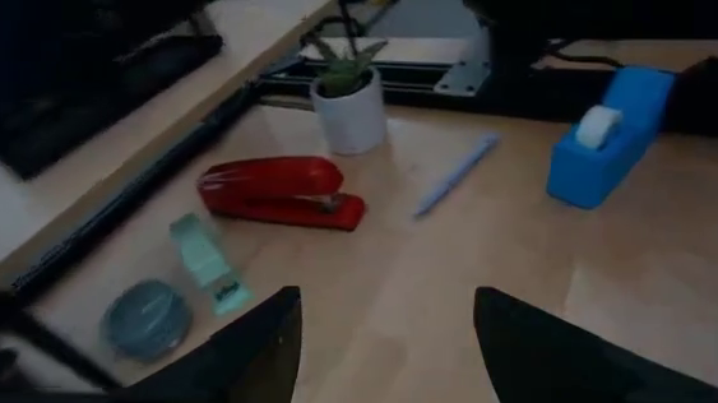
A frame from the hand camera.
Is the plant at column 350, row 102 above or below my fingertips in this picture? above
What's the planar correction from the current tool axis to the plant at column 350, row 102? left: 1.1 cm, up: 3.7 cm
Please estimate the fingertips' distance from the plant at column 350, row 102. 35.0 cm
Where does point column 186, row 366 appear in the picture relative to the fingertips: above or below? below
